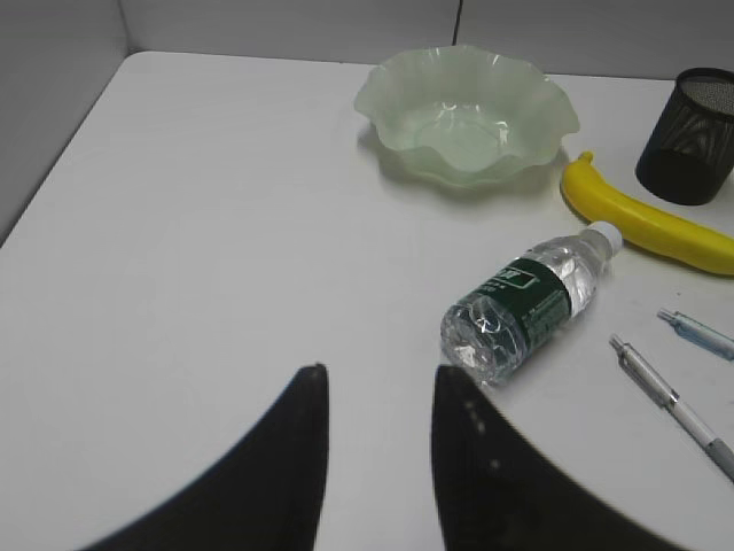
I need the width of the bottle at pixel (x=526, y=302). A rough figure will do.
~6 centimetres
